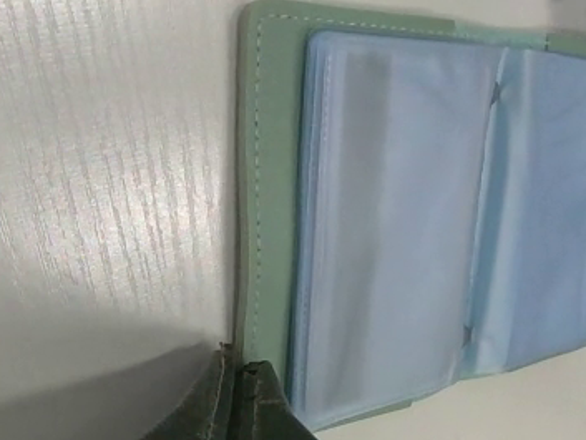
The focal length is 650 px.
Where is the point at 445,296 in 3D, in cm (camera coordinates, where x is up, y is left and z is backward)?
(-2.1, -4.2, -18.0)

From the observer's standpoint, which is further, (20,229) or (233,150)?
(233,150)

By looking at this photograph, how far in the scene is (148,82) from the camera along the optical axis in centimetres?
12.7

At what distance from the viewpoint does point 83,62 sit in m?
0.119

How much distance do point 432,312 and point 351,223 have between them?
43 mm

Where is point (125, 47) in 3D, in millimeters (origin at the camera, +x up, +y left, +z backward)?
(32, 31, -123)

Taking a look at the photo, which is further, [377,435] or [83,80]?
[377,435]

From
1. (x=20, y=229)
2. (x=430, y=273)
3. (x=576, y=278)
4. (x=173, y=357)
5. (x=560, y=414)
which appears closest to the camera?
(x=20, y=229)

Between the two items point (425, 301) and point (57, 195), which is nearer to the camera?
point (57, 195)

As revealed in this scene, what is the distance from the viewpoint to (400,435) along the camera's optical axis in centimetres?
19.3

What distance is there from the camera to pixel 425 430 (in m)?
0.201

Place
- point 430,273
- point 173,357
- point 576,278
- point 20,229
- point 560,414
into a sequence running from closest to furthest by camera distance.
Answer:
point 20,229 < point 173,357 < point 430,273 < point 576,278 < point 560,414

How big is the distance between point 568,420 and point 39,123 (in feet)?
0.764

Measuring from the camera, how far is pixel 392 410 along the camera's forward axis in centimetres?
18.1

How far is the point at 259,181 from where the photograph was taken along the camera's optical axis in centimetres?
14.1

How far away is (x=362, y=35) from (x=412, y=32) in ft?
0.059

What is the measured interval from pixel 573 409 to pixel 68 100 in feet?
0.755

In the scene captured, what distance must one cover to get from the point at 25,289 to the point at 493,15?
0.462 ft

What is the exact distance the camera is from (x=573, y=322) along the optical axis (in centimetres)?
22.9

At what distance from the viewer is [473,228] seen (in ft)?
0.603

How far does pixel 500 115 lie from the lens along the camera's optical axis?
0.182 meters

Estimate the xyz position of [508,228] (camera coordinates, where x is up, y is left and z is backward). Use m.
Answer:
(-0.003, -0.063, -0.192)

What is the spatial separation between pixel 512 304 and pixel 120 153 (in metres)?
0.133
